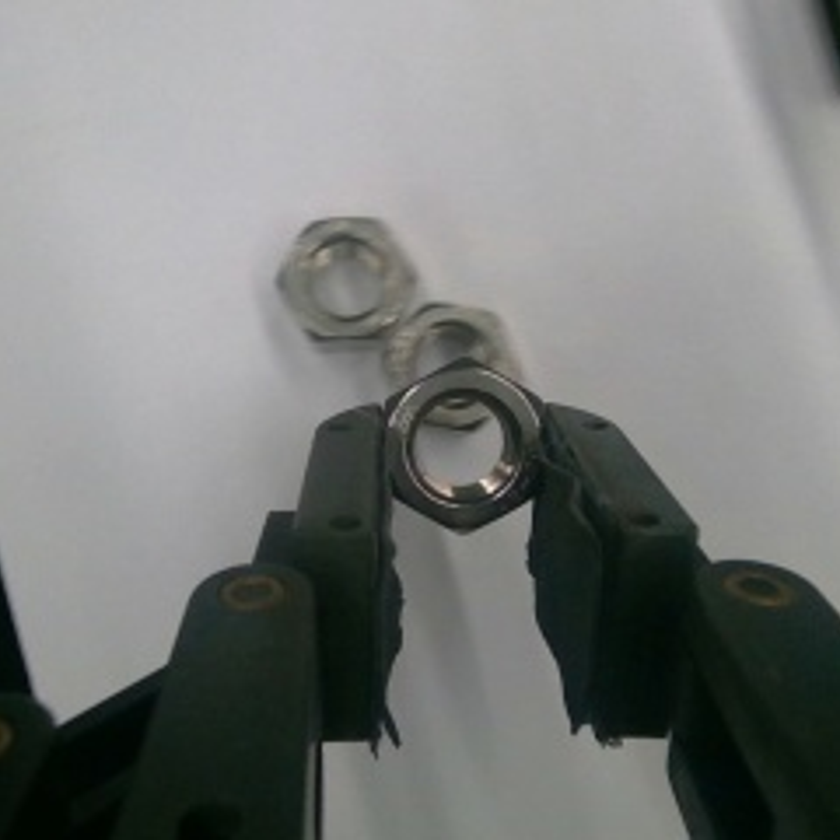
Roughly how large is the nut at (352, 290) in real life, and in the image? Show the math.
Physical span ≈ 2.1 cm
Edge pixels: (309, 225), (379, 330)
Apparent span = √((379 − 309)² + (330 − 225)²) = 126 px
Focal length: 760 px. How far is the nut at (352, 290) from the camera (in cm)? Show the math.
Depth = focal length × physical span ÷ apparent span = 760 × 2.1 ÷ 126 = 12.7 cm
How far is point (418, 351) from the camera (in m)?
0.134
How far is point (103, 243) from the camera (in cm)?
13.7
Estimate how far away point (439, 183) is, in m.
0.140
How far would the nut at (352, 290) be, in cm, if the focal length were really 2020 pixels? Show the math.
Depth = focal length × physical span ÷ apparent span = 2020 × 2.1 ÷ 126 = 33.7 cm
